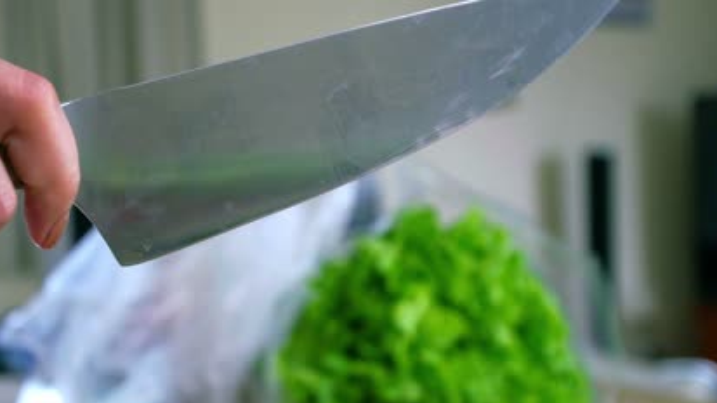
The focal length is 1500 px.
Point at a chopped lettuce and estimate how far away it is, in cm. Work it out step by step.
Position in the image: (433, 343)
Opposite edges: (290, 336), (575, 356)
Span in pixels = sqrt((575 - 290)^2 + (356 - 336)^2) = 286 px
Physical span ≈ 19.0 cm
Depth = focal length * physical span / span in pixels = 1500 * 19.0 / 286 = 99.7 cm
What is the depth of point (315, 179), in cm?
78.5
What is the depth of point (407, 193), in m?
1.098
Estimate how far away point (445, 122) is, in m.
0.792
